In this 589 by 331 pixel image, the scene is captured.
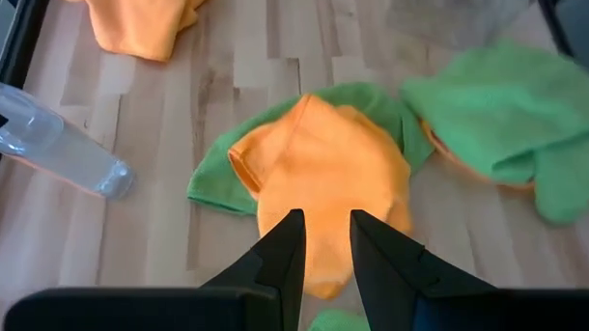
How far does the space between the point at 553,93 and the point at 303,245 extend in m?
0.378

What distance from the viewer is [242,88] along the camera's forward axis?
0.409 m

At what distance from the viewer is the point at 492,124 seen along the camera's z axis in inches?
12.58

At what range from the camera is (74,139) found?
0.266 metres

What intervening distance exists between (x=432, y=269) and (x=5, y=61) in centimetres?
54.9

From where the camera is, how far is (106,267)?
333 mm

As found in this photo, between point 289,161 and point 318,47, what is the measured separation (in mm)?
201

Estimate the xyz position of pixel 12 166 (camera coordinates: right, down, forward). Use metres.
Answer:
(-0.334, 0.001, 0.373)

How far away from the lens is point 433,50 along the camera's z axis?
428mm

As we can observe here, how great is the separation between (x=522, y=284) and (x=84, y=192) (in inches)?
19.49

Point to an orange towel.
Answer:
(322, 175)

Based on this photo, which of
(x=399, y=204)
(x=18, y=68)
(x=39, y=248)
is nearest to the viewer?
(x=399, y=204)

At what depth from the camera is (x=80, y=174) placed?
293 millimetres

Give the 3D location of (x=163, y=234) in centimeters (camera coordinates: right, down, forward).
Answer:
(-14.4, 7.6, 34.5)

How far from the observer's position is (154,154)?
37.7 centimetres

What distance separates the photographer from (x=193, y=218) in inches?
13.81

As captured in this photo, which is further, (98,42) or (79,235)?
(98,42)

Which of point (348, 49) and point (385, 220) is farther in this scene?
point (348, 49)
